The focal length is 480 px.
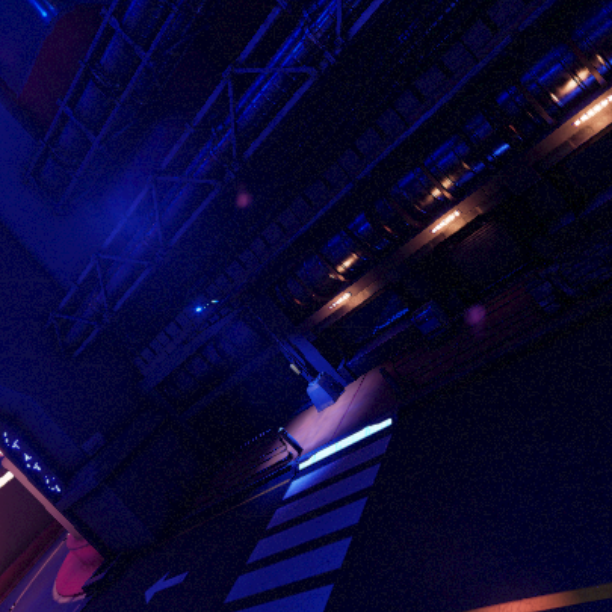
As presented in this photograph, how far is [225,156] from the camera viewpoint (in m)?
15.3

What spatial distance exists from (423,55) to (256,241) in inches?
347

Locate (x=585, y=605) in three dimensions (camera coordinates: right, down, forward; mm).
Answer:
(3351, 3513, 5983)

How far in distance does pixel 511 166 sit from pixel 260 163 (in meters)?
8.19

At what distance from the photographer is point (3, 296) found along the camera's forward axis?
23.9 metres

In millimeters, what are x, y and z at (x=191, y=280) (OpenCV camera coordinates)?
(-4757, -1224, 20774)

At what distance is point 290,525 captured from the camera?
14054 mm

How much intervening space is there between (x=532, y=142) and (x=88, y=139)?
19641 mm

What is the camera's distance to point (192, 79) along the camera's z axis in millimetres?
25273

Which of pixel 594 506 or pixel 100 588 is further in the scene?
pixel 100 588

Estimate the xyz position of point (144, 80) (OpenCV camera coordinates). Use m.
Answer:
(-6.88, -9.72, 20.26)

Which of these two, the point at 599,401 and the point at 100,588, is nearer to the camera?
the point at 599,401

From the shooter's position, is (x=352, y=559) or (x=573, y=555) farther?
(x=352, y=559)

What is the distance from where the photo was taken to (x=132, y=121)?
71.7 ft

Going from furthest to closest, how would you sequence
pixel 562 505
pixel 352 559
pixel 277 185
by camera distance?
pixel 277 185 > pixel 352 559 > pixel 562 505

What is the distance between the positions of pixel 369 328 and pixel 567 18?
12.0 meters

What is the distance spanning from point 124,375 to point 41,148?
1174 centimetres

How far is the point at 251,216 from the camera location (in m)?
19.4

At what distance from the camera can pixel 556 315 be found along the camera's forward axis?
36.6 ft

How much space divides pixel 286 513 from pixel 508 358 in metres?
7.85

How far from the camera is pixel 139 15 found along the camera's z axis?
1808cm

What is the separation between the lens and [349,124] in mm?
14493

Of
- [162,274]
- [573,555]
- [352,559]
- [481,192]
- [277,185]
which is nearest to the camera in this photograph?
[573,555]
